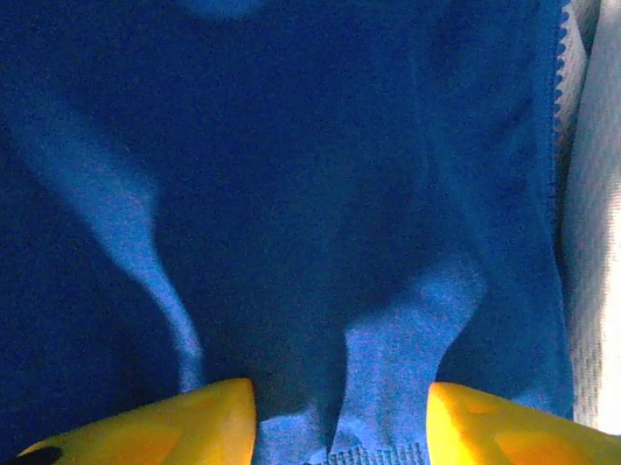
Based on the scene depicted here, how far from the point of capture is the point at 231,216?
8.5 cm

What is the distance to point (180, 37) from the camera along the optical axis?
0.081m

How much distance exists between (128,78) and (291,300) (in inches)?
1.96

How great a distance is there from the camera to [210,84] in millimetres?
83

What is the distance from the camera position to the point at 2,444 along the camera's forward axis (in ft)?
0.284

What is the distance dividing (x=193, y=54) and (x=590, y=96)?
0.285 ft

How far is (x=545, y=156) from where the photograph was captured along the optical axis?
101 mm

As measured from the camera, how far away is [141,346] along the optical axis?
3.56 inches

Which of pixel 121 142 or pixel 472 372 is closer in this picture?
pixel 121 142

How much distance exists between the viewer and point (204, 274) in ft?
0.284

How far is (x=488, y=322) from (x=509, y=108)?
0.047 m

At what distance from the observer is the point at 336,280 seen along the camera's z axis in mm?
94

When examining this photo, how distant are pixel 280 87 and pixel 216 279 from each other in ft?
0.124

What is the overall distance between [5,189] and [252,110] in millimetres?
44

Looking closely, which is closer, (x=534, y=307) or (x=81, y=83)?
(x=81, y=83)

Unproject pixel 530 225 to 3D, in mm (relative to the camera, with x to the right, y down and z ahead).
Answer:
(50, -2, 101)

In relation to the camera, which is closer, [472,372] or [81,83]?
[81,83]

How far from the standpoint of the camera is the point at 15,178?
0.079 meters

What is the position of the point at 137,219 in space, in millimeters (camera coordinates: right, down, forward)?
(-32, -2, 85)

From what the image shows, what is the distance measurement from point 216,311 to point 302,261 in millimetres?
19

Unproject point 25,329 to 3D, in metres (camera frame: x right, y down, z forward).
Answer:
(-0.052, 0.018, 0.084)
